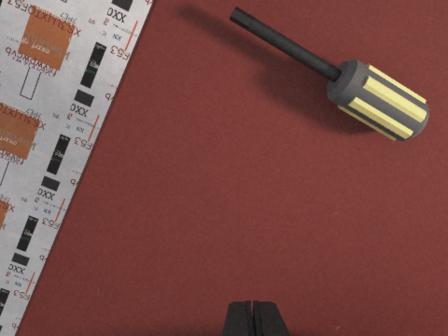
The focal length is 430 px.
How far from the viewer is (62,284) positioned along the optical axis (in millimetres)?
258

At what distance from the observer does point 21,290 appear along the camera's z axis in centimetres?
132.9

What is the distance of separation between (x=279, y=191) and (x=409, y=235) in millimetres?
87

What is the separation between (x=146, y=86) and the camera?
0.733 ft

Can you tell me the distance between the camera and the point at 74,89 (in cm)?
114.3

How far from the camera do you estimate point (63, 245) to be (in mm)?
250

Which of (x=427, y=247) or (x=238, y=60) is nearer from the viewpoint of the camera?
(x=238, y=60)

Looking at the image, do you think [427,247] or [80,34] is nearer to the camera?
[427,247]

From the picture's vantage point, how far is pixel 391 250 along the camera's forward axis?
0.264m

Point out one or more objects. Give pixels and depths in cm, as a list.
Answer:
- screwdriver (353, 86): 20.5 cm

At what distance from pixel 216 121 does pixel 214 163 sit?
0.025 m

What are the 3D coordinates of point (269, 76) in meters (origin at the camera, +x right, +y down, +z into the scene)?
(0.024, -0.049, 0.225)

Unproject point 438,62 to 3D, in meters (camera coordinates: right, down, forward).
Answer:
(0.115, -0.056, 0.229)

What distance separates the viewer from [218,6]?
0.213 meters

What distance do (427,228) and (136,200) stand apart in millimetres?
176

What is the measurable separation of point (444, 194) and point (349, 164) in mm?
63

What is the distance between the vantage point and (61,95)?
1.146 m
